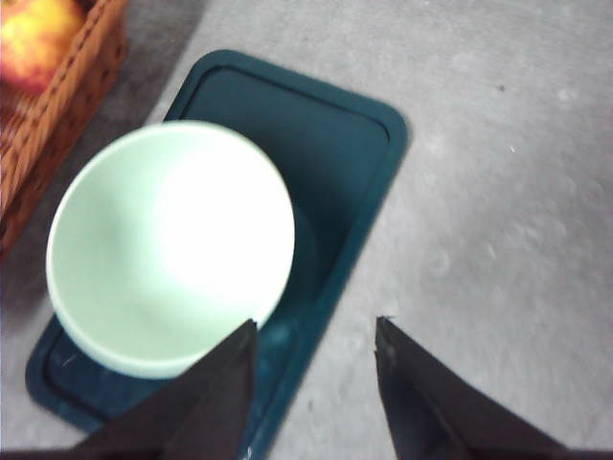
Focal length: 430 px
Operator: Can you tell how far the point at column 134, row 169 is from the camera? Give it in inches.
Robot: 10.0 in.
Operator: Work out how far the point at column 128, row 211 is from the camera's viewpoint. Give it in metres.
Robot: 0.267 m.
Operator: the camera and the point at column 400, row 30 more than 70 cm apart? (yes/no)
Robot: No.
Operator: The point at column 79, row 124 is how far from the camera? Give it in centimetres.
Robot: 30.4 cm.
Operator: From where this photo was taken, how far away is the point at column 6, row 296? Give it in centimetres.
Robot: 29.5 cm.
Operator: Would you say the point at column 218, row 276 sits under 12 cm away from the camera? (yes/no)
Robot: No.
